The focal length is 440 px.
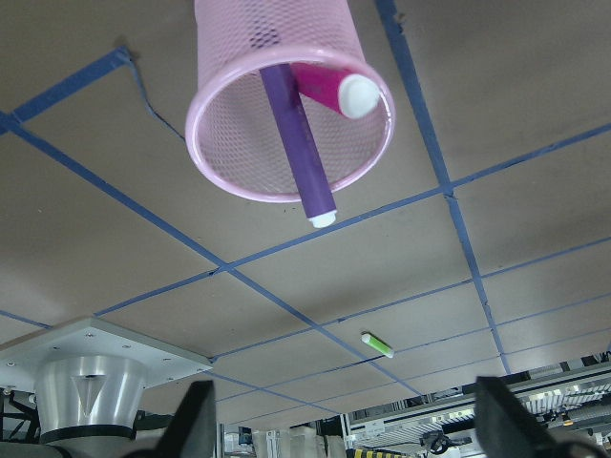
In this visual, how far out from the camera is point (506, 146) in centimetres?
37.0

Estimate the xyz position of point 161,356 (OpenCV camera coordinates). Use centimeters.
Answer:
(-21.4, 18.4, 64.7)

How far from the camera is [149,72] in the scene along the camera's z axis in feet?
0.867

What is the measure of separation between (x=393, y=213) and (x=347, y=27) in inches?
10.49

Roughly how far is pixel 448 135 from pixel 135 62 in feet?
0.757

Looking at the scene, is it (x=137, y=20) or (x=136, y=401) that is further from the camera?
(x=136, y=401)

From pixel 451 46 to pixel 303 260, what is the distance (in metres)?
0.276

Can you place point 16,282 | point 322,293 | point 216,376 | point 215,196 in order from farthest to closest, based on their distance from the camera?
point 216,376 > point 322,293 > point 16,282 > point 215,196

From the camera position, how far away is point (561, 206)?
1.527ft

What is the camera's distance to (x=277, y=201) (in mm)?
231

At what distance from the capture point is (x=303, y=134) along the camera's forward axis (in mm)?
194

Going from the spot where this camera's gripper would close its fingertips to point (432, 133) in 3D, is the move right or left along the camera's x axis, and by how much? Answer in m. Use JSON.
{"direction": "right", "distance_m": 0.084}

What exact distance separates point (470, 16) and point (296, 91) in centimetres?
14.0

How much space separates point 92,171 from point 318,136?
19.0 centimetres

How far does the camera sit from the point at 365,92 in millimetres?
154

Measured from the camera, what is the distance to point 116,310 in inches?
20.79

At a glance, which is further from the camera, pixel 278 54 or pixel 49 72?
pixel 49 72

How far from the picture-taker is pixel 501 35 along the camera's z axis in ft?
0.907

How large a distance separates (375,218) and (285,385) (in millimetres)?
617

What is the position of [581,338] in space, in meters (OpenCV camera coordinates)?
(0.590, 0.232, 0.952)

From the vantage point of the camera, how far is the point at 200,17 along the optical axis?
8.10 inches

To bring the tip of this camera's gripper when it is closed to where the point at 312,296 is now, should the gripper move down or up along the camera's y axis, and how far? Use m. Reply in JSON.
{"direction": "down", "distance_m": 0.027}

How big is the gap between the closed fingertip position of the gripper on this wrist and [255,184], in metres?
0.112

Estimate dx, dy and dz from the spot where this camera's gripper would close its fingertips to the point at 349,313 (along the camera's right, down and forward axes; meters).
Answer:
(0.048, 0.062, 0.482)

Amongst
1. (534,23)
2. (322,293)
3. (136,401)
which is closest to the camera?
(534,23)

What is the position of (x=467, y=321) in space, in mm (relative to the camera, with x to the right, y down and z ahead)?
(266, 151, 740)

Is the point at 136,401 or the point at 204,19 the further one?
the point at 136,401
